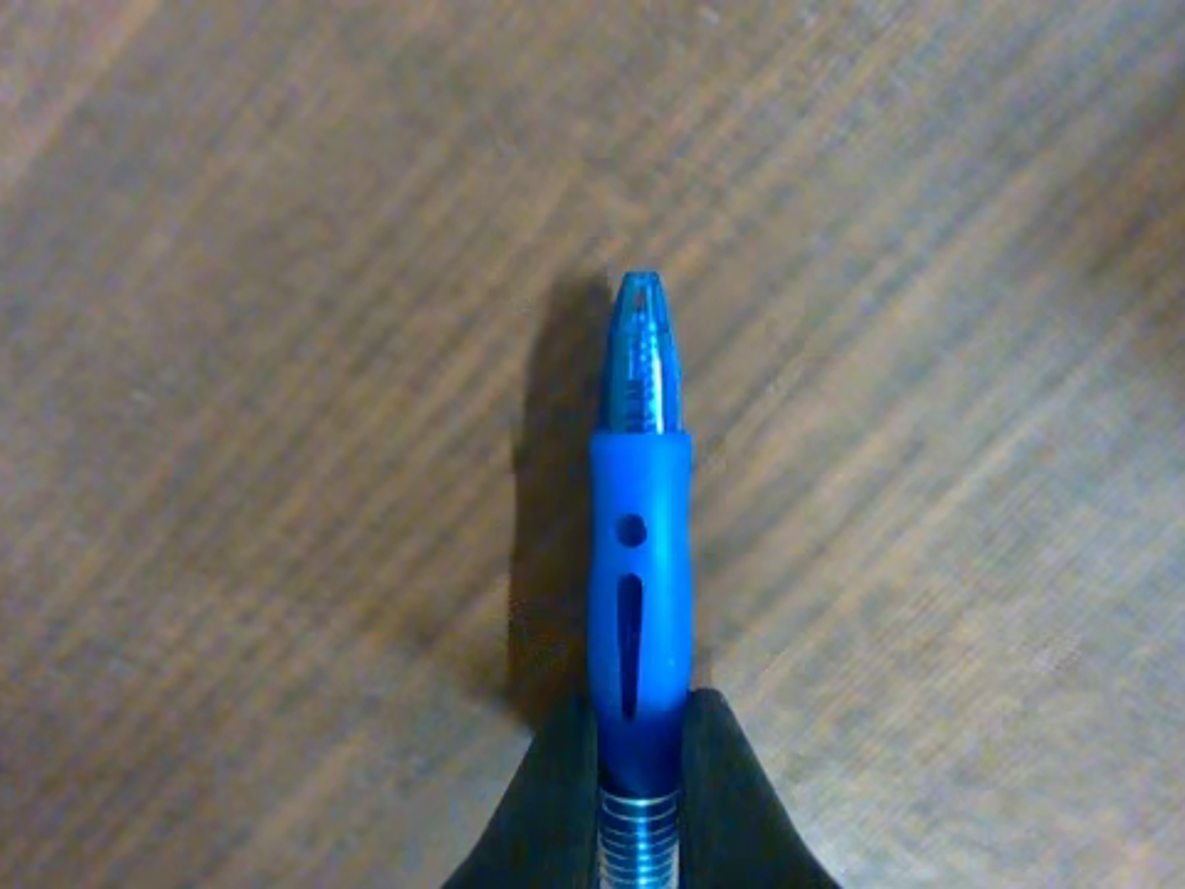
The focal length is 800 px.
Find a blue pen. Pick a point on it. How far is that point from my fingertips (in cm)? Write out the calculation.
Where the fingertips would meet: pixel (640, 730), depth ≈ 9.5 cm
Blue pen: pixel (638, 588), depth ≈ 8.6 cm
Forward = object depth − fingertip depth = 8.6 − 9.5 = -0.9 cm
Right of the fingertips ≈ 0.0 cm
Down from the fingertips ≈ -1.8 cm
Total distance = √(forward² + right² + down²) = √((-0.9)² + 0.0² + (-1.8)²) = 2.0 cm
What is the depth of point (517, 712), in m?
0.099
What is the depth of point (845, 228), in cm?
9.1
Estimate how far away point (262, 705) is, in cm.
9.8
